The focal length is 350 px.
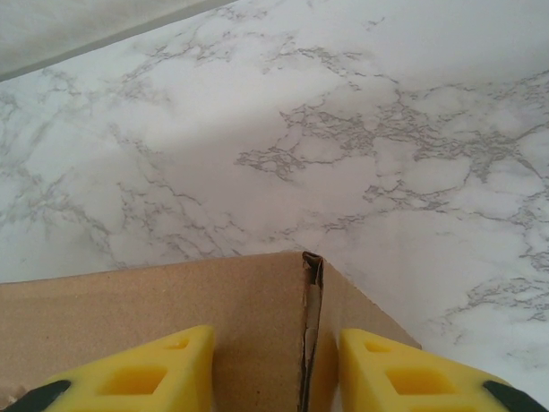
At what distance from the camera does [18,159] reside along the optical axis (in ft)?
1.633

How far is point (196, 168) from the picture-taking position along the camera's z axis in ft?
1.070

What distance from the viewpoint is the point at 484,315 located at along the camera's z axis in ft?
0.641

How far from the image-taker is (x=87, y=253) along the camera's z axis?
377mm

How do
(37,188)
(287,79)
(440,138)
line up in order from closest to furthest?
(440,138)
(287,79)
(37,188)

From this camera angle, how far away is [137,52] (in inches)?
16.24

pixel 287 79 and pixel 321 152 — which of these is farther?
pixel 287 79

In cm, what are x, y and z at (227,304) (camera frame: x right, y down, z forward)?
(-1.3, 2.7, 9.7)

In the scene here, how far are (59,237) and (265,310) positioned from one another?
1.323 feet

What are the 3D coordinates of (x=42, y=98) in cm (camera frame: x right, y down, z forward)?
(-33.1, -15.3, 50.2)

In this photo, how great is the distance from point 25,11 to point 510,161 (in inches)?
22.15

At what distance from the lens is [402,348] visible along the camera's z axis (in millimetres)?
77

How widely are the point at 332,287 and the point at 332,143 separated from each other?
181 mm

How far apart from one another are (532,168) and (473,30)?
10.2cm

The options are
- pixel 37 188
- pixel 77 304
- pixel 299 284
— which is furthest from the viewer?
pixel 37 188

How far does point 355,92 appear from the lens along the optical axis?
0.867 feet

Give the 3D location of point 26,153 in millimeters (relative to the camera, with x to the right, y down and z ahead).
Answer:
(-347, -73, 491)

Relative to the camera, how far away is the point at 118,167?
0.383m

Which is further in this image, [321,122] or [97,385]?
[321,122]

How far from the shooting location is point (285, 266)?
9.2cm

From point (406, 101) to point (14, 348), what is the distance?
262 mm

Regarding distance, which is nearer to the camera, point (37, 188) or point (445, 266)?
point (445, 266)

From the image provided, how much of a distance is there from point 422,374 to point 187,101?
33.5 cm
